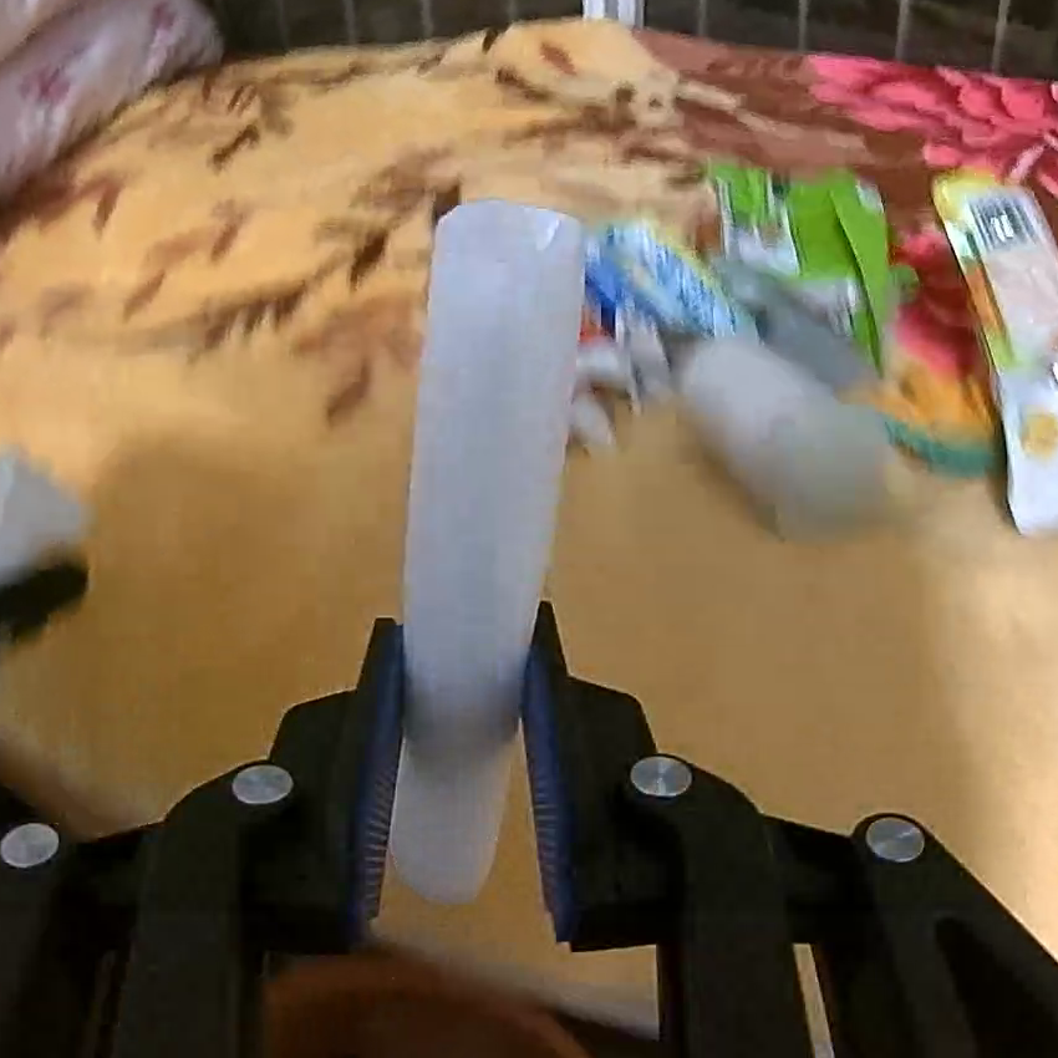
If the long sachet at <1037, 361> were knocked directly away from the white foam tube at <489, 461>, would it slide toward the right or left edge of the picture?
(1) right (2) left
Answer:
(1) right
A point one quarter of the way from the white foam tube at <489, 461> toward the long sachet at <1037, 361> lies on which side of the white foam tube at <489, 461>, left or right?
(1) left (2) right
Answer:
(2) right
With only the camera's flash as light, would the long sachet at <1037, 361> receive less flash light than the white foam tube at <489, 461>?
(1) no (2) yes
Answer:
(2) yes
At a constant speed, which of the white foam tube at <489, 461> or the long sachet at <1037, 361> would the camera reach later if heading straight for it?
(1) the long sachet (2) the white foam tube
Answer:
(1) the long sachet
